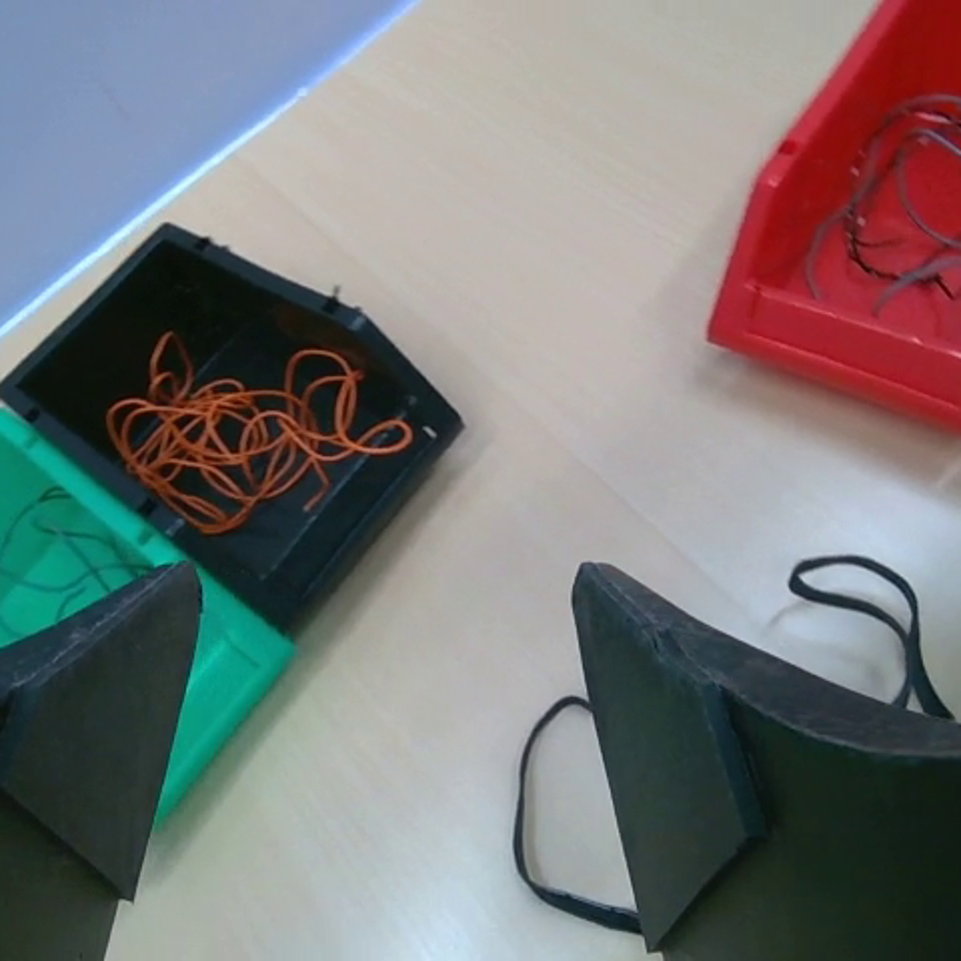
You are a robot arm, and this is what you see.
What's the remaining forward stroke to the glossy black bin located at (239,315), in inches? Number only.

9.6

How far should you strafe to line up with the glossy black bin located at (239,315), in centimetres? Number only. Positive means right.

-8.4

